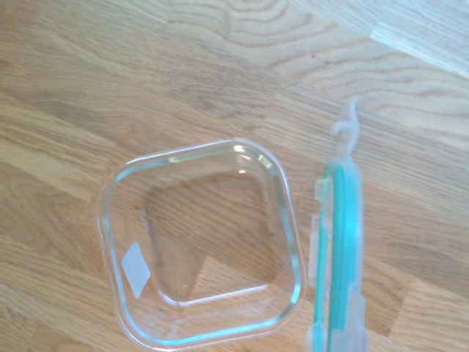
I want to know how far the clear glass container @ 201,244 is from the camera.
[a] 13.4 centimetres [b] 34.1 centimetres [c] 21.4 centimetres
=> [b]
